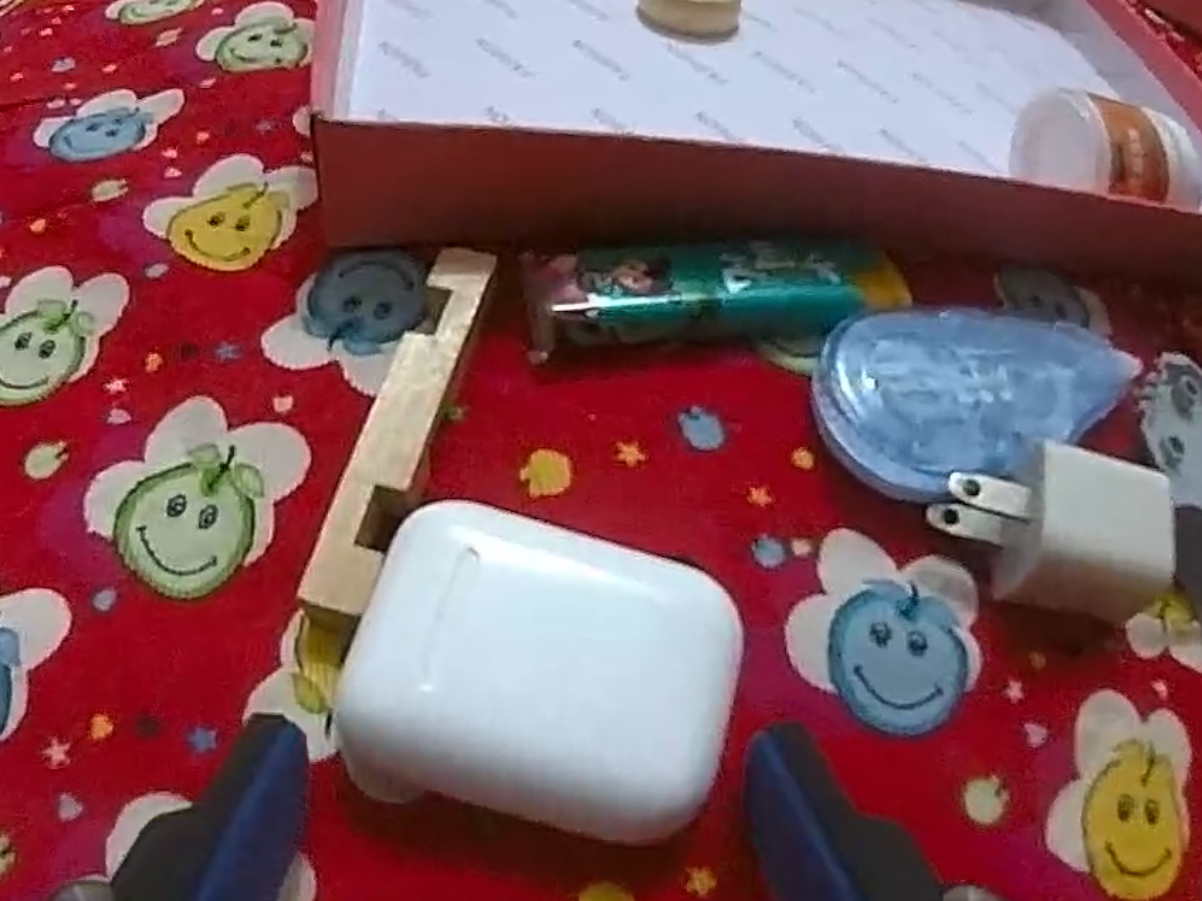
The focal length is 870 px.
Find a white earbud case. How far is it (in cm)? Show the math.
Location: (542, 669)
Endpoints: (354, 633), (730, 723)
Size in the image = sqrt((730 - 354)^2 + (723 - 633)^2) = 387 px
Real size: about 5.4 cm
Distance from the camera = focal length * real size / size in the image = 870 * 5.4 / 387 = 12.1 cm
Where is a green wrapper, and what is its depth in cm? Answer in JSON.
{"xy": [713, 293], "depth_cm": 16.2}
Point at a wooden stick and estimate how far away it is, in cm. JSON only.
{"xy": [400, 434], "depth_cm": 14.4}
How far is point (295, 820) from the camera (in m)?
0.110
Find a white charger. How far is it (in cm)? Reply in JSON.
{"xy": [1082, 527], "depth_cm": 12.5}
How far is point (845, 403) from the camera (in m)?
0.151
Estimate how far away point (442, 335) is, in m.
0.154
